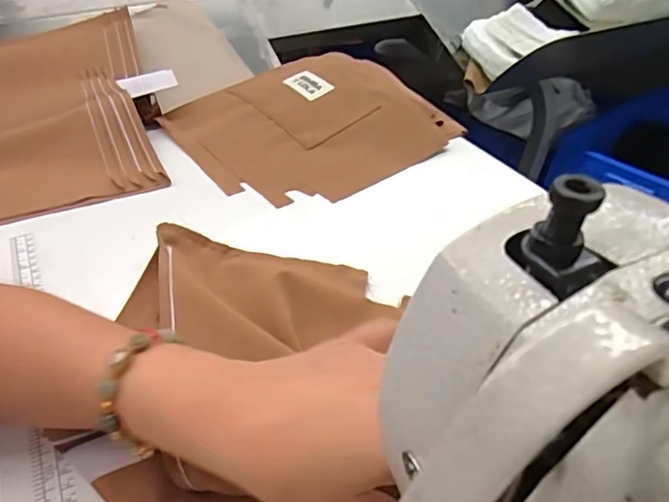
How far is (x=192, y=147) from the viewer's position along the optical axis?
0.586 meters

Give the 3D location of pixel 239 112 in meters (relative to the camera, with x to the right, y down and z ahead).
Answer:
(-0.120, -0.170, 0.622)

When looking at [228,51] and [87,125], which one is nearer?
[87,125]

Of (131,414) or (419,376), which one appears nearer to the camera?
(419,376)

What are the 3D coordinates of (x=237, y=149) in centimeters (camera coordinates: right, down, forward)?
(-11.3, -11.7, 57.7)

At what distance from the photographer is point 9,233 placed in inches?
17.48

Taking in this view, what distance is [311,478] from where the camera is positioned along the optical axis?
0.226 meters

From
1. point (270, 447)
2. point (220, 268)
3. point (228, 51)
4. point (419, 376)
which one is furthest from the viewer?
point (228, 51)

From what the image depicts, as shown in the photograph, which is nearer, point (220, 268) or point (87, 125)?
point (220, 268)

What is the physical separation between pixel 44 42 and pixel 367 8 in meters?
0.586

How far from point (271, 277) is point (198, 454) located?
19.2 cm

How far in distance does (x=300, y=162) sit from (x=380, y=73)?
0.199 metres

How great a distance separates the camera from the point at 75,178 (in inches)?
20.20

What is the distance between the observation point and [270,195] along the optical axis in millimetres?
525

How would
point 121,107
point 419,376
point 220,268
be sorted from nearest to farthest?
1. point 419,376
2. point 220,268
3. point 121,107

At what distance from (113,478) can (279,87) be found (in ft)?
1.671

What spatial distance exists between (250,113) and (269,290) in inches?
11.55

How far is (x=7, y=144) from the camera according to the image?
0.536 m

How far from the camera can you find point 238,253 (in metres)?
0.447

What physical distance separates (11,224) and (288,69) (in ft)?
1.299

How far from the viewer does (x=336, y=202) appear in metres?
0.527

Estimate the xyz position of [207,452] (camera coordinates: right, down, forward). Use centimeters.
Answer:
(-6.0, 9.5, 22.9)

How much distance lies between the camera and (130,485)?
0.892 feet
